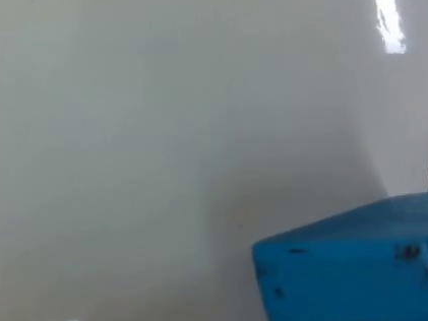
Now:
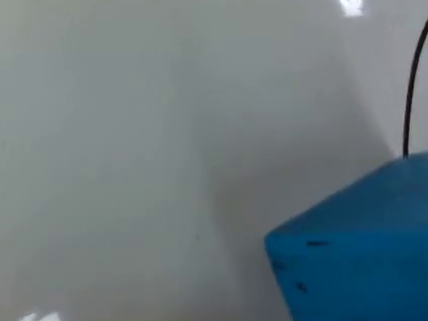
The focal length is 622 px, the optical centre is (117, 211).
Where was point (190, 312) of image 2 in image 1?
[228, 291]
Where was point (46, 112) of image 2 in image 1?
[118, 105]
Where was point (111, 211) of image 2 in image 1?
[166, 196]
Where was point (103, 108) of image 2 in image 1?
[166, 106]
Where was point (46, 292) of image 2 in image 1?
[106, 258]
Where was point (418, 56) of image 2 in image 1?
out of view
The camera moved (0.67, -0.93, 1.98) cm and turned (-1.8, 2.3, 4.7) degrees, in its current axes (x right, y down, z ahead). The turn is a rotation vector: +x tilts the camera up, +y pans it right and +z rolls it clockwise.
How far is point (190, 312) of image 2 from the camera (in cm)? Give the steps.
In image 1: (228, 291)
Lens distortion: small
Corrected for the turn = (228, 291) rotated by (1.8, -2.3, -4.7) degrees = (207, 263)
Disparity in y = 263 - 312 = -49 px
Pixels from centre = 263 - 211 = 52 px
Depth = (focal length · move down - pixels from centre · move ahead) / disparity = (622 · (-0.93) - 52 · 1.98) / (-49) = (-578.46 - 102.96) / (-49) = -681.42 / (-49) = 13.9 cm
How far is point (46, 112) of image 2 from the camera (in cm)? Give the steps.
In image 1: (118, 105)
Lens distortion: small
Corrected for the turn = (118, 105) rotated by (1.8, -2.3, -4.7) degrees = (83, 86)
Disparity in x = 83 - 46 = 37 px
Pixels from centre = 83 - 117 = -34 px
Depth = (focal length · move right - pixels from centre · move ahead) / disparity = (622 · 0.67 - (-34) · 1.98) / 37 = (416.74 - (-67.32)) / 37 = 484.06 / 37 = 13.1 cm
